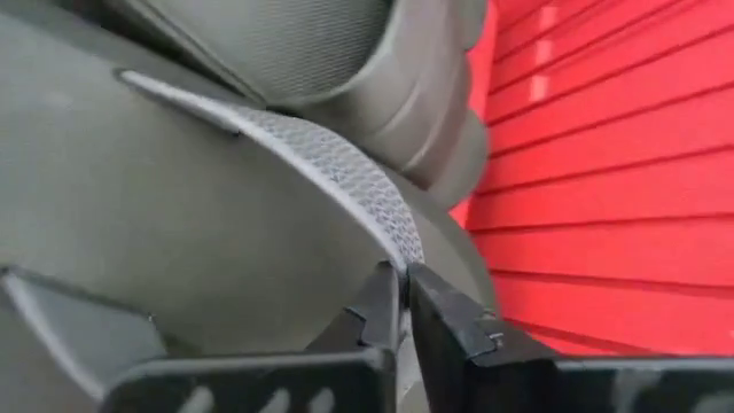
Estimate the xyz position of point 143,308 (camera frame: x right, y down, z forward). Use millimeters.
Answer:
(-68, 29, 111)

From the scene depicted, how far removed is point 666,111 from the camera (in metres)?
0.19

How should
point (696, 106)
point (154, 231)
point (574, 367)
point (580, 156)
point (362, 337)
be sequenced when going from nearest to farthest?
point (574, 367)
point (362, 337)
point (154, 231)
point (696, 106)
point (580, 156)

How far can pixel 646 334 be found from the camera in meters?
0.17

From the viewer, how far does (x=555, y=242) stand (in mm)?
223

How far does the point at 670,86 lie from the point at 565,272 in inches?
4.37

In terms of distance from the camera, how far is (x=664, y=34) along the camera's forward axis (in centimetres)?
20.2

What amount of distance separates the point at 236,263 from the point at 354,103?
0.244ft

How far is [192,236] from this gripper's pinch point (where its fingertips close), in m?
0.07

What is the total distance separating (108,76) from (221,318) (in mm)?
80

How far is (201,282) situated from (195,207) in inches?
1.01

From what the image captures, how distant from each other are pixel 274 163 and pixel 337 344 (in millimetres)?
74

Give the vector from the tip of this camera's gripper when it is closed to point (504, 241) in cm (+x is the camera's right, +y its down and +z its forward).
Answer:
(8.3, 0.3, 14.9)

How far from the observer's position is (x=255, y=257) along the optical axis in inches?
4.93

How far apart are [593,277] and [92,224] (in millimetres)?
219

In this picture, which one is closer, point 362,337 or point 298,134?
point 362,337

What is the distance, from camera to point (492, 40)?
32.1 centimetres

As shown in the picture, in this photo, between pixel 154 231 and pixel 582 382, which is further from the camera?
pixel 154 231

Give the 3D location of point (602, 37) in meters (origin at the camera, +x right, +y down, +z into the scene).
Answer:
(0.150, -0.111, 0.237)

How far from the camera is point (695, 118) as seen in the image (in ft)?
0.58

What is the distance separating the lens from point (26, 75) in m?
0.08

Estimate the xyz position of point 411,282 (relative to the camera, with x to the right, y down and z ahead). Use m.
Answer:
(0.010, 0.018, 0.093)

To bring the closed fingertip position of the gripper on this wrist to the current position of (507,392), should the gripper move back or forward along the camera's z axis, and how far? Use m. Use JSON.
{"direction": "back", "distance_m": 0.062}

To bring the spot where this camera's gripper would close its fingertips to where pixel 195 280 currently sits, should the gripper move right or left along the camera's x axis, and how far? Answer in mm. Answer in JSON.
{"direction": "left", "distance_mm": 65}

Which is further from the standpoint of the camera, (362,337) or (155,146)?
(155,146)

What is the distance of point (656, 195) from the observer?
0.18 meters

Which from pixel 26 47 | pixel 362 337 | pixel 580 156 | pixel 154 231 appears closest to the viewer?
pixel 362 337
